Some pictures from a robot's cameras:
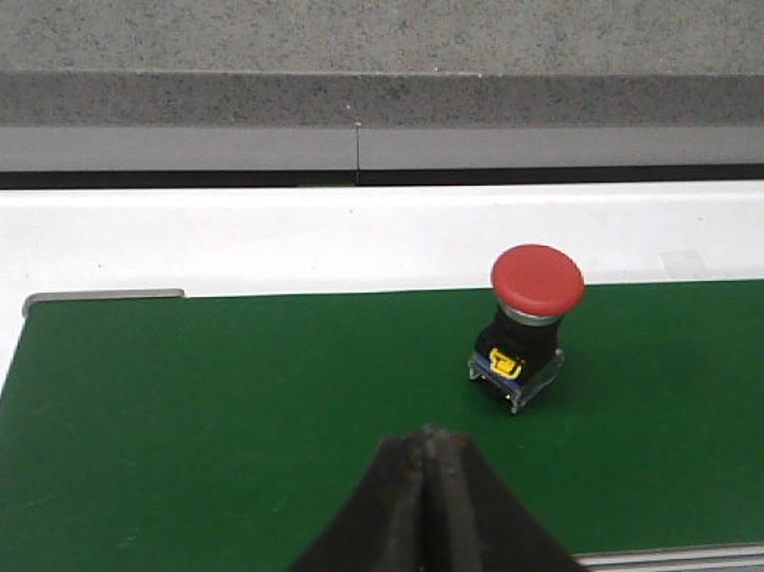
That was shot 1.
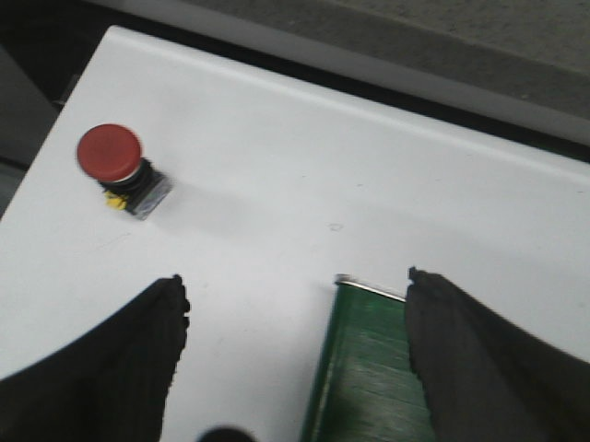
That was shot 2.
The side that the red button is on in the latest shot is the left.
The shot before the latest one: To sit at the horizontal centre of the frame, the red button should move left.
